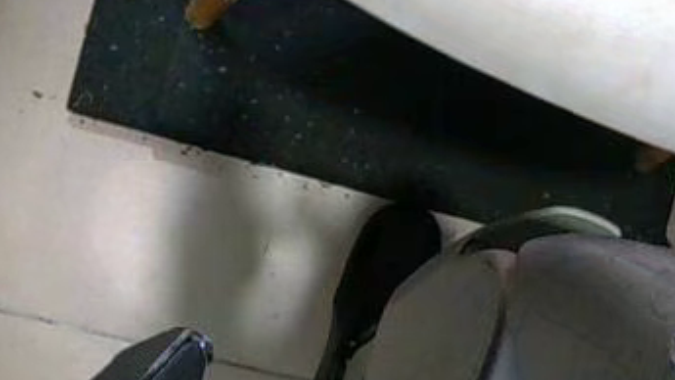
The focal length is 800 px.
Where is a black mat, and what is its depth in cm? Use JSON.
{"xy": [327, 100], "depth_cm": 60.5}
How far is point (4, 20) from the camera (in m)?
0.60
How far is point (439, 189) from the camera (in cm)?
62.4
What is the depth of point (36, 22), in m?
0.60
